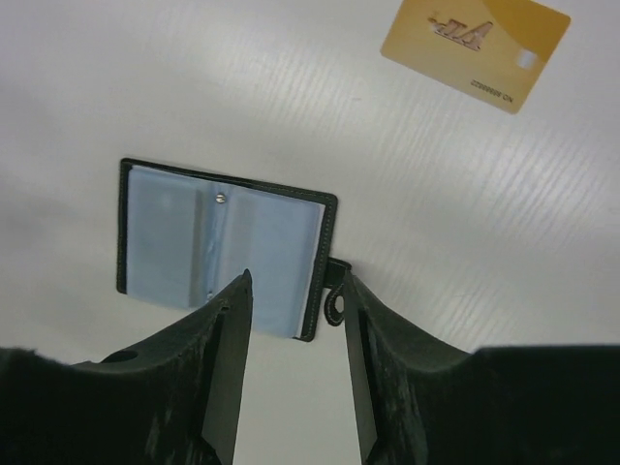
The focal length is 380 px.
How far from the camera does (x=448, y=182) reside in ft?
0.746

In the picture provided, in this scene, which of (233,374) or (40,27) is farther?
(40,27)

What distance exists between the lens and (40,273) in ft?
1.020

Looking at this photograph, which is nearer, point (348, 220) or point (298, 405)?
point (348, 220)

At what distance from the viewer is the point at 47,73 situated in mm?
273

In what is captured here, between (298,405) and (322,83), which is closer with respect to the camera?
(322,83)

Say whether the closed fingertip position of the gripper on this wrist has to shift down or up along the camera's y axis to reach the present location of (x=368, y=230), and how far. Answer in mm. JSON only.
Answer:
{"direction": "up", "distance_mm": 23}

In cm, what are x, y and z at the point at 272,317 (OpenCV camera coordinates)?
(-2.8, 5.7, 26.4)

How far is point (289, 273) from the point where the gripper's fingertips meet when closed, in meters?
0.108

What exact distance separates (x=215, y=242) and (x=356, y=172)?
4.17 inches

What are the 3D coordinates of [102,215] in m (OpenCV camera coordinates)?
(-0.159, -0.014, 0.286)

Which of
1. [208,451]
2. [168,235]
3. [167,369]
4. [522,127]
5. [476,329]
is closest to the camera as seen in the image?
[167,369]

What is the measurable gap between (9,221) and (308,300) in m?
0.257

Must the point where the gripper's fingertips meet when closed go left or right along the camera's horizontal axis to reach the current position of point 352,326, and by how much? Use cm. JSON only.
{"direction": "right", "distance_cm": 1.9}

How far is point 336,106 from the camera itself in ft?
0.765

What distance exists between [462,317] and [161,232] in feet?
0.693

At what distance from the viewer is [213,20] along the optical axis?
24.0cm

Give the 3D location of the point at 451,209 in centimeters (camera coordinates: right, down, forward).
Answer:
(8.4, -1.5, 23.0)

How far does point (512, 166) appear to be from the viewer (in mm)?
218

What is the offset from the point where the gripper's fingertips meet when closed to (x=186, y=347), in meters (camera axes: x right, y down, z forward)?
(-0.021, 0.004, -0.069)

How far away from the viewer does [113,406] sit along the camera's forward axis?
49 mm

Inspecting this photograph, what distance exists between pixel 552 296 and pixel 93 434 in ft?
0.815

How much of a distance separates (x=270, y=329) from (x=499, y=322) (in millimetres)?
150

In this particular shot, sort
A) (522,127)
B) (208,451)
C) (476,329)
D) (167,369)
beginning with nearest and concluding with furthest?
(167,369) < (208,451) < (522,127) < (476,329)

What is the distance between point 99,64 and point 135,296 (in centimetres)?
16.9

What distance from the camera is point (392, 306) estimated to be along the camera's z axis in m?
0.250

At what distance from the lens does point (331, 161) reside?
0.789ft
